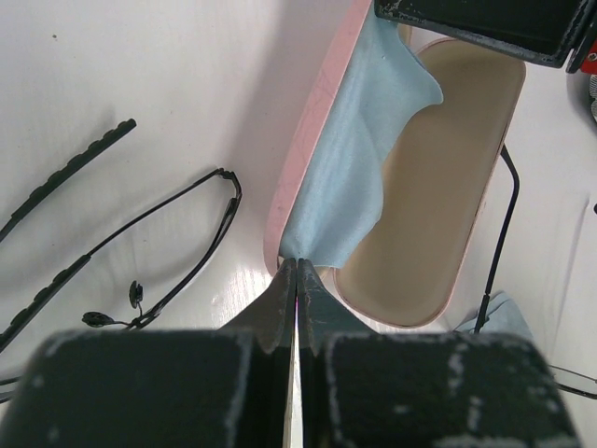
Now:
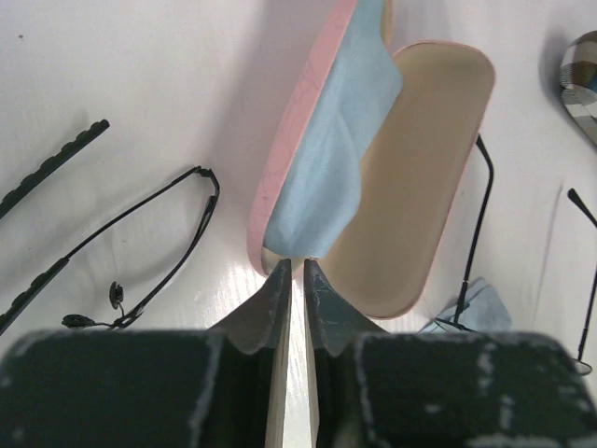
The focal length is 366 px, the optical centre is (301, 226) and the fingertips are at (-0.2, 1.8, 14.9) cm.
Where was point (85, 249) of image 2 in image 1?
[107, 247]
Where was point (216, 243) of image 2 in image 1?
[236, 246]
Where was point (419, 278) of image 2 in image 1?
[444, 288]
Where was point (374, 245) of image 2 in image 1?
[396, 252]
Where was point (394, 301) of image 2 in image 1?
[417, 310]
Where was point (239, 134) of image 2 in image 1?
[261, 138]
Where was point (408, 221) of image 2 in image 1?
[432, 230]
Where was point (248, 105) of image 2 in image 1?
[271, 109]
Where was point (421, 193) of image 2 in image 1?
[446, 202]
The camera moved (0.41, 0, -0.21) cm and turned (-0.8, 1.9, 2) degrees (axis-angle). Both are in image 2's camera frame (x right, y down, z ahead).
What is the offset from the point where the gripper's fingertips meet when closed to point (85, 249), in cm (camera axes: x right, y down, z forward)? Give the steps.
Same point in image 1: (107, 247)
Lens distortion: small
Without the rotation = (107, 247) rotated by (0.8, -1.9, -2) degrees = (92, 249)
Shift in x = 92 - 85 = 7 px, too small to triangulate
Depth ≈ 15.6 cm
Right of the camera = (x - centre x) * depth / focal length = (85 - 301) * 15.6 / 366 = -9.2 cm
Down from the camera = (y - centre y) * depth / focal length = (249 - 226) * 15.6 / 366 = 1.0 cm
Offset = (right, down, depth) - fingertips = (-9.2, 1.0, 15.6) - (-0.2, 1.8, 14.9) = (-9.0, -0.8, 0.7) cm
Would closing now pinch that exact spot? no
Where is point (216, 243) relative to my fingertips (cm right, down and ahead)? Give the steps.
Same point in image 1: (236, 246)
Lens distortion: small
Without the rotation = (236, 246) rotated by (0.8, -1.9, -2) degrees = (224, 243)
Shift in x = 224 - 216 = 8 px, too small to triangulate
Depth ≈ 18.1 cm
Right of the camera = (x - centre x) * depth / focal length = (216 - 301) * 18.1 / 366 = -4.2 cm
Down from the camera = (y - centre y) * depth / focal length = (243 - 226) * 18.1 / 366 = 0.8 cm
Offset = (right, down, depth) - fingertips = (-4.2, 0.8, 18.1) - (-0.2, 1.8, 14.9) = (-4.0, -1.0, 3.2) cm
Would closing now pinch that exact spot? no
